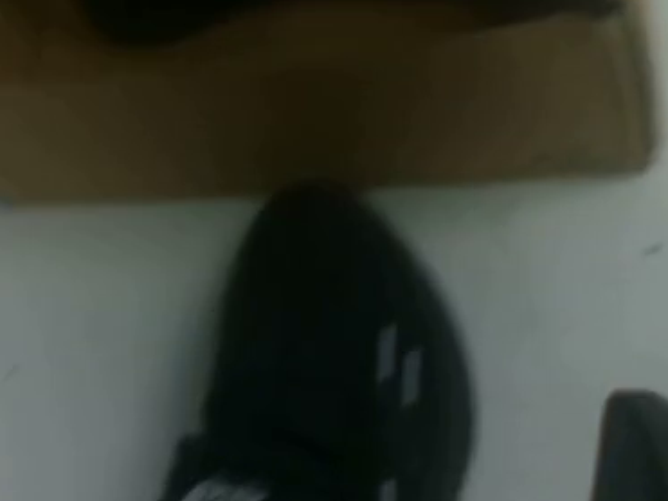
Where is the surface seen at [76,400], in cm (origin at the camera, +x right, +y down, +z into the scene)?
(-12.0, 7.0, 49.7)

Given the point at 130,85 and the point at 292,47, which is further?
the point at 292,47

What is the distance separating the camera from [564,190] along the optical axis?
0.470m

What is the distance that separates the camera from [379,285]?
430mm

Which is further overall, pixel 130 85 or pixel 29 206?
pixel 29 206

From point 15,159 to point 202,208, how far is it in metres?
0.091

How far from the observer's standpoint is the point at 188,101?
1.385 feet

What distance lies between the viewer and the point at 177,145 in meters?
0.462

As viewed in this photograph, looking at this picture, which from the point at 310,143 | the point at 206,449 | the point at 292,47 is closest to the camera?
the point at 206,449

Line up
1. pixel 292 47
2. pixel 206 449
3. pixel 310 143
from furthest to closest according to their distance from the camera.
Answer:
pixel 292 47 > pixel 310 143 > pixel 206 449

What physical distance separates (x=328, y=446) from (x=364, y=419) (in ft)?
0.061

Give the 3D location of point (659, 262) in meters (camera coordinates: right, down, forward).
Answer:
(0.130, 0.005, 0.446)

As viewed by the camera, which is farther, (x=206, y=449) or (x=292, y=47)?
(x=292, y=47)

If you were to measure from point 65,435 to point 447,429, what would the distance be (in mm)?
185

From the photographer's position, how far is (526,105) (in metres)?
0.409

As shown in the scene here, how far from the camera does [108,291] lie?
1.695 ft

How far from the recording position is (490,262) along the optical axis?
0.466 meters

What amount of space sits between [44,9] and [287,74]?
248 millimetres

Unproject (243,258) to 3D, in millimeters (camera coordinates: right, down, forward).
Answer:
(-39, 4, 471)

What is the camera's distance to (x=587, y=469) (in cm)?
42.2

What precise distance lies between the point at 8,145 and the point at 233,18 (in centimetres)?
13.8

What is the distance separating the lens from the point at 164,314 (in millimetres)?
502

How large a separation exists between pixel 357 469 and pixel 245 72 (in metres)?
0.149
